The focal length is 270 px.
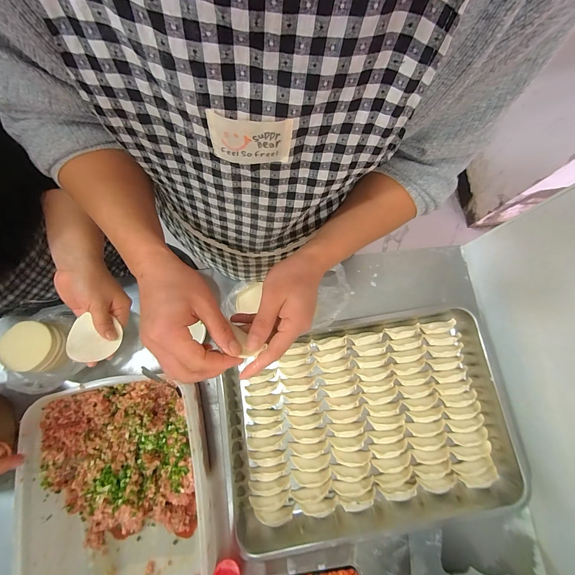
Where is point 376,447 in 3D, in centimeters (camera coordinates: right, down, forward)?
(15.8, 28.4, 47.2)

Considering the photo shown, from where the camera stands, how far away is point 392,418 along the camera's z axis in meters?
0.487

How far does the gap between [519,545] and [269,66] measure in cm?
76.3

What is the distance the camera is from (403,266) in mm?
572

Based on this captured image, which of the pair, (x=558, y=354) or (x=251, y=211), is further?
(x=558, y=354)

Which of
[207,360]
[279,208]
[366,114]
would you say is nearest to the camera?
[366,114]

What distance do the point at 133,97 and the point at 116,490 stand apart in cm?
54.9

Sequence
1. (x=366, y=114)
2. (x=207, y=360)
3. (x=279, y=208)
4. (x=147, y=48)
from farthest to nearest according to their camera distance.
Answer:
(x=279, y=208) > (x=207, y=360) > (x=366, y=114) > (x=147, y=48)

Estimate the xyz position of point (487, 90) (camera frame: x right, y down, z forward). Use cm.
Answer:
(17.4, -17.1, 23.2)

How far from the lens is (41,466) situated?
0.397 metres

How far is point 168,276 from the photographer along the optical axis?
255mm

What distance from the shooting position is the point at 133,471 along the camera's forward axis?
1.456ft

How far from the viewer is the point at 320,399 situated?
503mm

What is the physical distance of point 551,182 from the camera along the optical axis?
1038 millimetres

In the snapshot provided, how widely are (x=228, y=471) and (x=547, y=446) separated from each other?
520 millimetres

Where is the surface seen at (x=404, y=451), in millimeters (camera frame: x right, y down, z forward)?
(208, 292, 475)

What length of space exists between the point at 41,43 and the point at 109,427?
0.481 m

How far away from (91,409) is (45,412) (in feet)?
0.237

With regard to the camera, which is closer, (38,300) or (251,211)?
(251,211)

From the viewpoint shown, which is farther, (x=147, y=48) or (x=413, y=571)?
(x=413, y=571)

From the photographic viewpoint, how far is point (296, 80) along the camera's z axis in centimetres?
17.6

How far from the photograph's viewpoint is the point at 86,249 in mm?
371

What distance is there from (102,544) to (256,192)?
0.598 m
